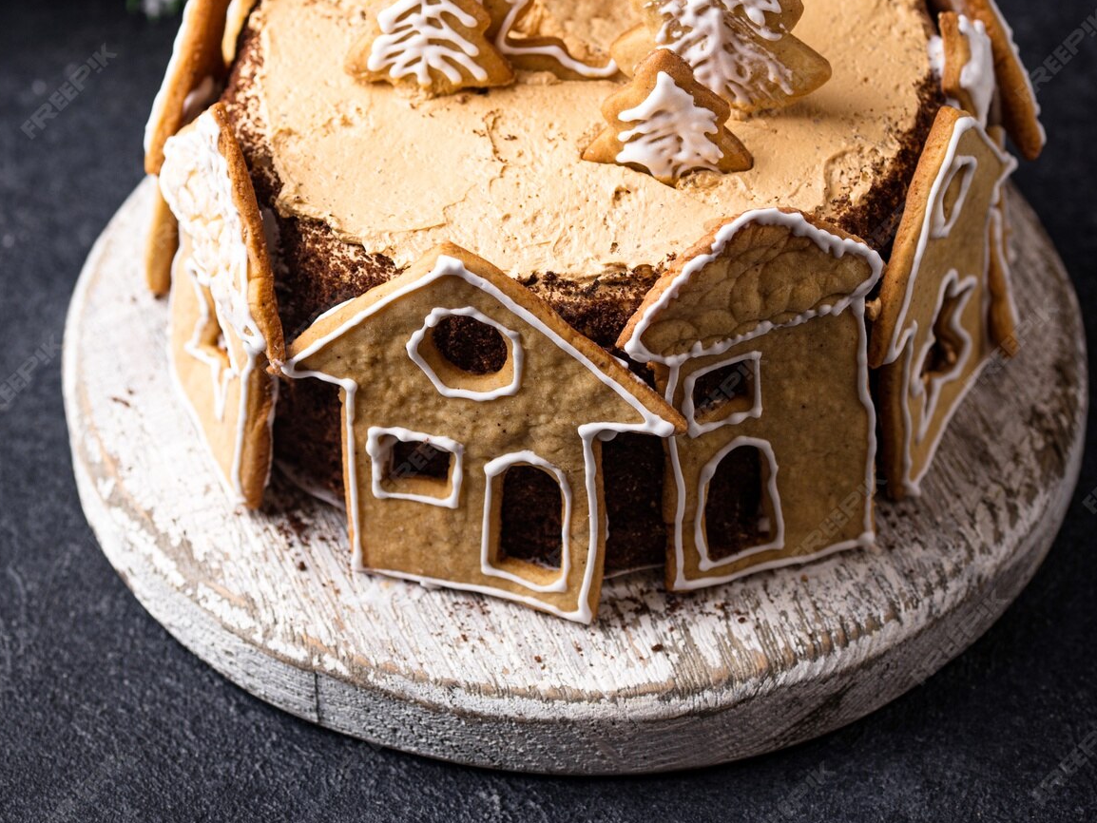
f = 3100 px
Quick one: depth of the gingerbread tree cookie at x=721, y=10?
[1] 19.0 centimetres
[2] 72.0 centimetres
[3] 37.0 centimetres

[2]

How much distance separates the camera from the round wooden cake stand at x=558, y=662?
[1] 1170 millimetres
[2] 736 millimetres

[2]

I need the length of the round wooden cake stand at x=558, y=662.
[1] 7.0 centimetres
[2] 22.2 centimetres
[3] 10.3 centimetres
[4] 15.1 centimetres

[2]

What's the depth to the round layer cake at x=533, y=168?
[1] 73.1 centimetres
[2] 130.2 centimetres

[1]

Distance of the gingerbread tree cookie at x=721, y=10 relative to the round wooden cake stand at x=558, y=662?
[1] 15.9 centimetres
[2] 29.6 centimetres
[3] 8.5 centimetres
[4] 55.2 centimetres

[1]

